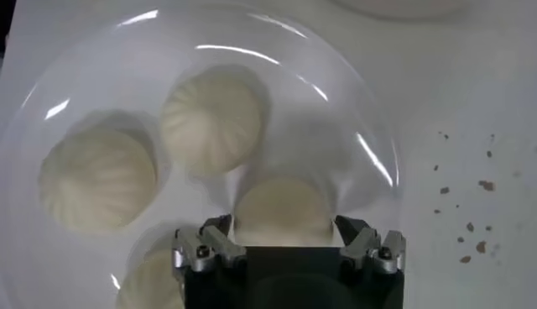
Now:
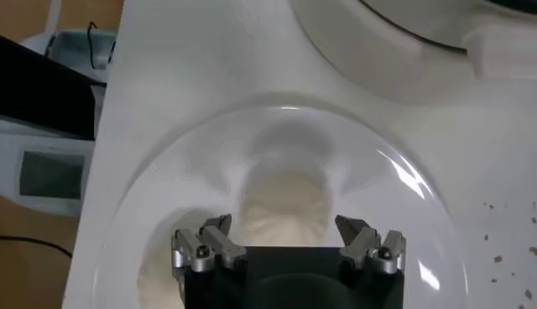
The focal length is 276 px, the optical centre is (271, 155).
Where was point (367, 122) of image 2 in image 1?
[320, 36]
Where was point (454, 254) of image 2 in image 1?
[396, 180]
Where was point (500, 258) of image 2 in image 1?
[447, 189]
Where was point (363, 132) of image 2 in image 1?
[308, 39]
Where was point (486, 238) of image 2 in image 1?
[435, 168]
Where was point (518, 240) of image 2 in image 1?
[468, 173]
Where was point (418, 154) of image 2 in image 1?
[373, 76]
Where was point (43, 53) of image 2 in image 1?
out of view
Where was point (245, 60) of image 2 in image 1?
out of view
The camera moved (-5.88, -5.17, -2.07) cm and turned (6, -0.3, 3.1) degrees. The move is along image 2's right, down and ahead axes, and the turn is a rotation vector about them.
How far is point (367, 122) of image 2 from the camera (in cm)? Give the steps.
Same point in image 1: (320, 36)
Lens distortion: small
Corrected for the turn = (320, 36) rotated by (-6, 0.3, -3.1) degrees = (314, 66)
Parallax in y = 66 - 122 = -56 px
Pixels from centre = 66 - 155 = -89 px
Depth = (focal length * move down - pixels from centre * move ahead) / parallax = (276 * (-5.17) - (-89) * (-2.07)) / (-56) = (-1426.92 - 184.23) / (-56) = -1611.15 / (-56) = 28.8 cm
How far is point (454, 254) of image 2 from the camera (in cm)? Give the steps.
Same point in image 1: (396, 180)
Lens distortion: small
Corrected for the turn = (396, 180) rotated by (-6, 0.3, -3.1) degrees = (401, 203)
Parallax in x = 401 - 454 = -53 px
Pixels from centre = 401 - 271 = 130 px
Depth = (focal length * move right - pixels from centre * move ahead) / parallax = (276 * (-5.88) - 130 * (-2.07)) / (-53) = (-1622.88 - (-269.1)) / (-53) = -1353.78 / (-53) = 25.5 cm
